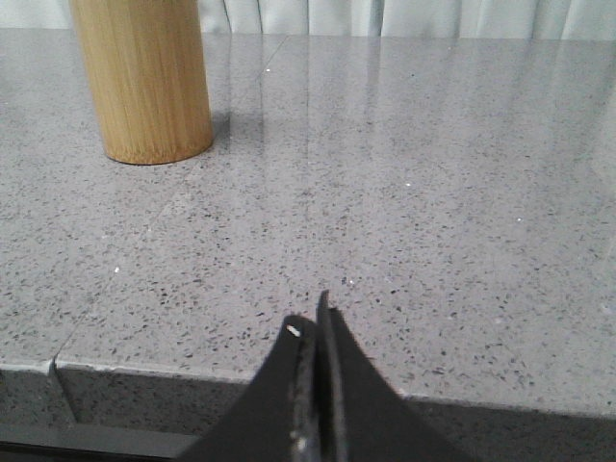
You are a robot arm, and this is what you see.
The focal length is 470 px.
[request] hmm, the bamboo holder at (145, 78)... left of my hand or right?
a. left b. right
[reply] a. left
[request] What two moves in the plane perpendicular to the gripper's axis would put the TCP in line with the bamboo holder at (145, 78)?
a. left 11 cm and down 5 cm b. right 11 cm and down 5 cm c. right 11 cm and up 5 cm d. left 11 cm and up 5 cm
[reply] d. left 11 cm and up 5 cm
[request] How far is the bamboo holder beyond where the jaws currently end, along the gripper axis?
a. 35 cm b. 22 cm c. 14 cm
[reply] b. 22 cm
